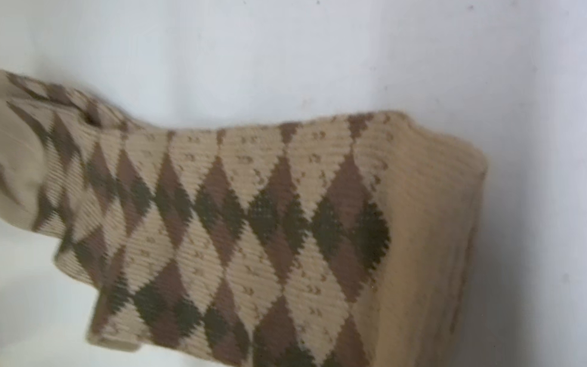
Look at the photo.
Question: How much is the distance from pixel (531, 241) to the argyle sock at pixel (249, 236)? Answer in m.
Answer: I get 0.090 m.

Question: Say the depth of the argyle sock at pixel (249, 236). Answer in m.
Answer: That's 0.140 m.

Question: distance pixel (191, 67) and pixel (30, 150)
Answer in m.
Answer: I get 0.147 m.

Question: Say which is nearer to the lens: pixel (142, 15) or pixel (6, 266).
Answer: Closer: pixel (142, 15)

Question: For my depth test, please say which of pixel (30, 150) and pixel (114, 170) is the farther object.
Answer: Pixel (30, 150) sits farther back.

